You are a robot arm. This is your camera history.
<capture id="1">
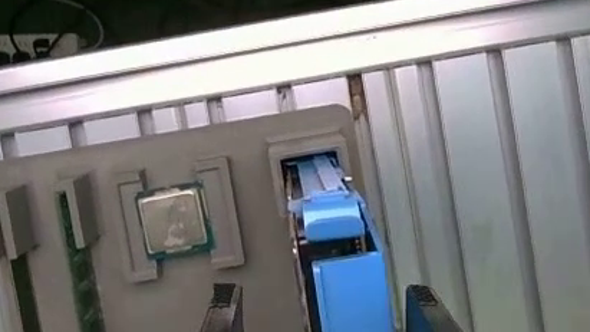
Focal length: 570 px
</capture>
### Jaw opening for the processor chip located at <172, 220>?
0.036 metres

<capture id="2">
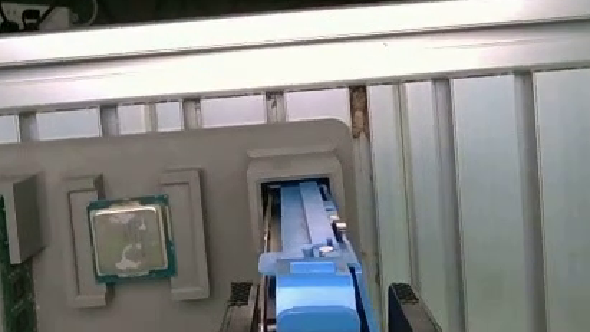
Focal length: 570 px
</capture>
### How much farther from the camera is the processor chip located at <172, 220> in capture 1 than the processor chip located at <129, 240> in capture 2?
0.047 metres

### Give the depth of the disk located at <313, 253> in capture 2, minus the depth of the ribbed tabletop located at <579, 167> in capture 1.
-0.176 metres

